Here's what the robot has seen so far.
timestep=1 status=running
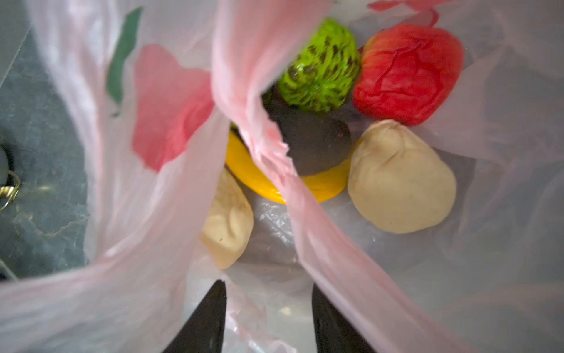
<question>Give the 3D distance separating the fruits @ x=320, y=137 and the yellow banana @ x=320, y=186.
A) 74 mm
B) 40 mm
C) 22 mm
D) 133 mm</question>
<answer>B) 40 mm</answer>
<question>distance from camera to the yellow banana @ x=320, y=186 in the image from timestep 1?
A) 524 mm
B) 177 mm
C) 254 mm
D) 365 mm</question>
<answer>B) 177 mm</answer>
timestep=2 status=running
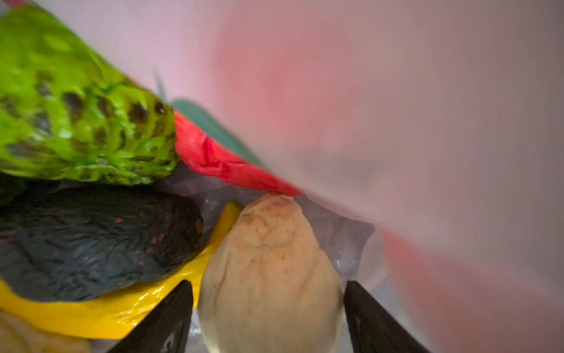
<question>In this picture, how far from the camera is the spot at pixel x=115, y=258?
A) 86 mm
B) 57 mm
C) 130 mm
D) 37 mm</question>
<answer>A) 86 mm</answer>
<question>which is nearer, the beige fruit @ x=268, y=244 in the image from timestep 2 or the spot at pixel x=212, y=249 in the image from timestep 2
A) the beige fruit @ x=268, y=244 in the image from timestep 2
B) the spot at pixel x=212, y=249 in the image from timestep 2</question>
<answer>A) the beige fruit @ x=268, y=244 in the image from timestep 2</answer>
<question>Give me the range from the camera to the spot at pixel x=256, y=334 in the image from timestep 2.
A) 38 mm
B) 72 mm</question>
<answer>B) 72 mm</answer>
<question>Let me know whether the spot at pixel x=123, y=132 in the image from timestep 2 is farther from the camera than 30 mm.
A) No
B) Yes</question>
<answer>B) Yes</answer>
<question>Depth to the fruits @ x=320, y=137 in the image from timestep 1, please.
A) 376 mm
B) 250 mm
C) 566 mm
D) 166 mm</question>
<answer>D) 166 mm</answer>
